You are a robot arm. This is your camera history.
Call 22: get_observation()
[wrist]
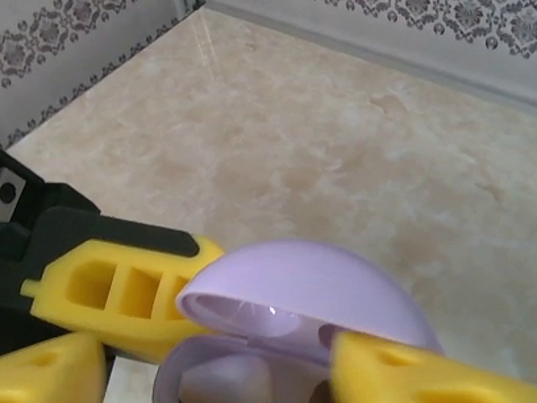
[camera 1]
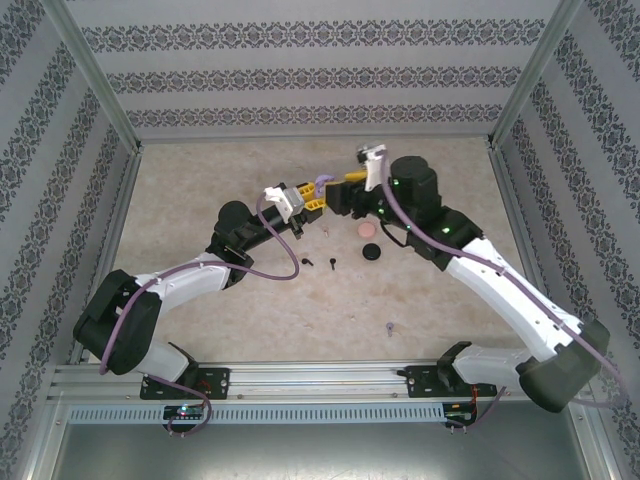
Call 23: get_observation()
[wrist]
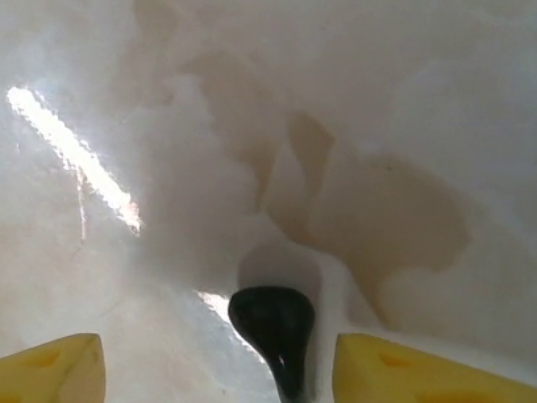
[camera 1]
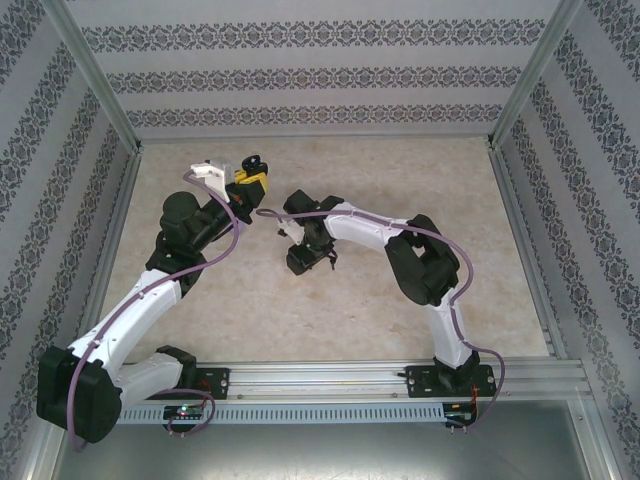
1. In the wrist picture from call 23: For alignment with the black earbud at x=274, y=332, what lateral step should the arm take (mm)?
right: 10 millimetres
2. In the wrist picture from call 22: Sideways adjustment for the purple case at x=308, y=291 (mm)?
right: 15 millimetres
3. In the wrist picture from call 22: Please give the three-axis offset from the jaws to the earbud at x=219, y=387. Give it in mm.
left: 0 millimetres, down: 2 millimetres, back: 5 millimetres
